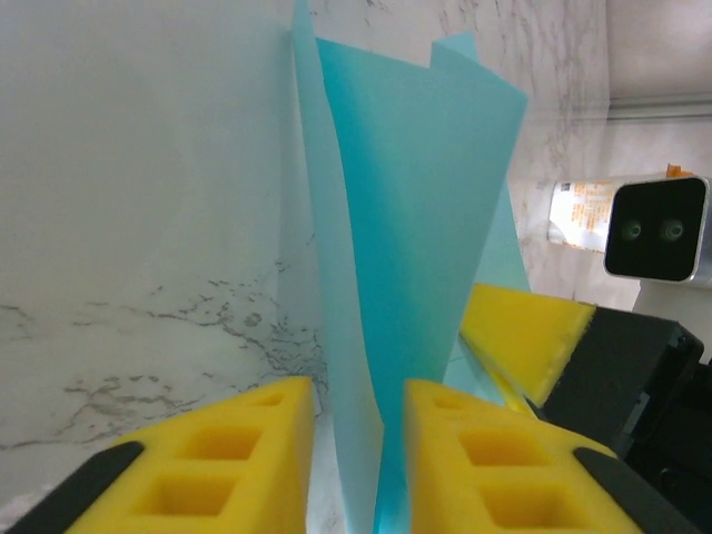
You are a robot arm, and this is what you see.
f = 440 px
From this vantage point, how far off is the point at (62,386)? 8 cm
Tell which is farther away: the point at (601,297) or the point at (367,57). the point at (601,297)
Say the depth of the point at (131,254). 9 cm
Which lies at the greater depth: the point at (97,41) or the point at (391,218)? the point at (391,218)
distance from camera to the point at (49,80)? 7 cm
